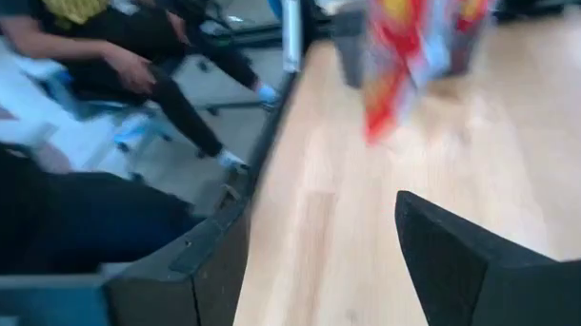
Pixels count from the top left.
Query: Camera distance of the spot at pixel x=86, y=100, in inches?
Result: 53.6
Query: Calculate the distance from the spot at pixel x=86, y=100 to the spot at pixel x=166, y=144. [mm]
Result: 497
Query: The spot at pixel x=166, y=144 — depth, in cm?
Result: 178.3
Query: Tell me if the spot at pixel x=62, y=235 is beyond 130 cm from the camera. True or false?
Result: False
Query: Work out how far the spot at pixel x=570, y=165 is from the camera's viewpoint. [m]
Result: 0.297
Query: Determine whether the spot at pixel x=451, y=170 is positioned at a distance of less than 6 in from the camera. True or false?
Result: False
